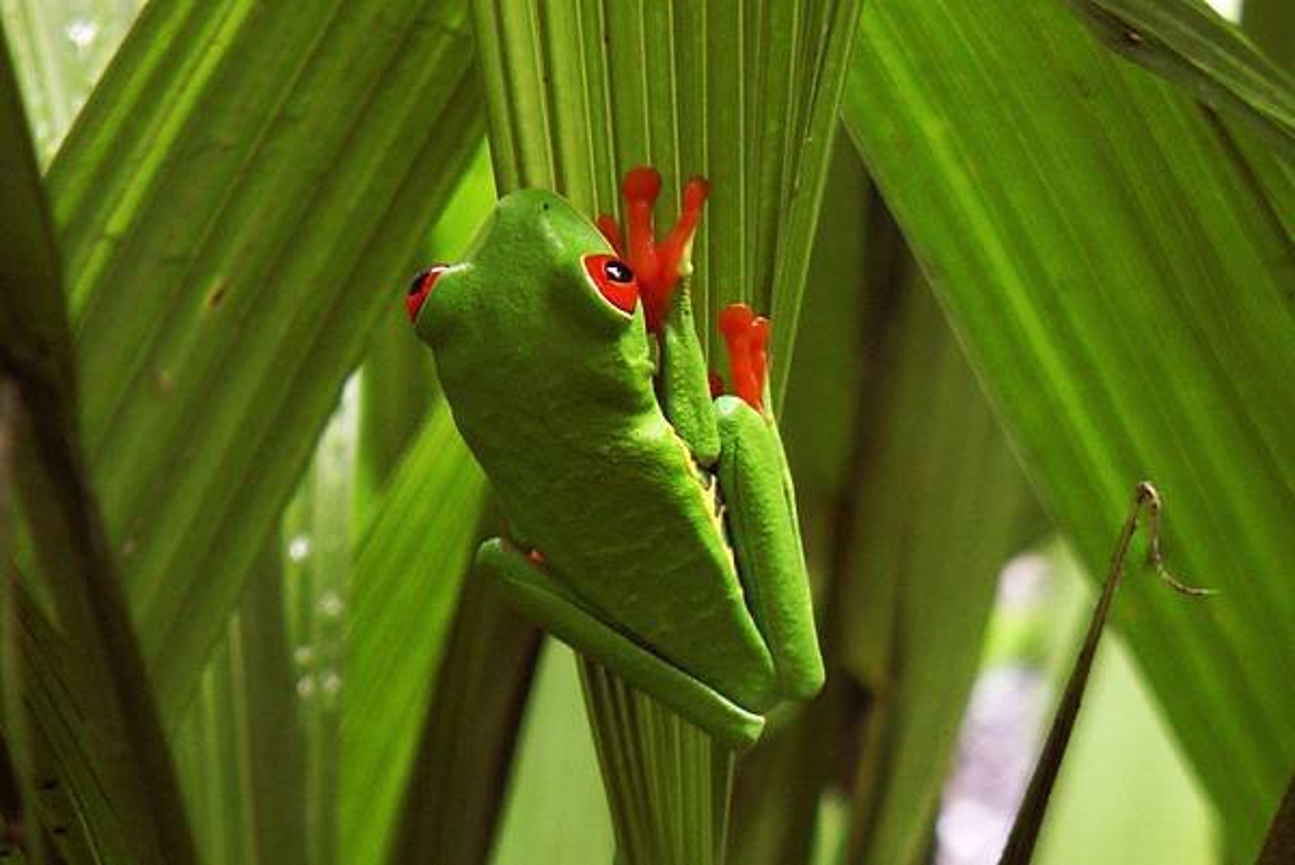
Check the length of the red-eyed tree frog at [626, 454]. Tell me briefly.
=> Roughly 5.2 centimetres at its longest.
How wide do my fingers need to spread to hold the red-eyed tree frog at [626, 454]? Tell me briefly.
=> Approximately 2.9 centimetres.
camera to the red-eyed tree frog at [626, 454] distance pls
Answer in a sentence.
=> The camera is 22.2 centimetres from the red-eyed tree frog at [626, 454].
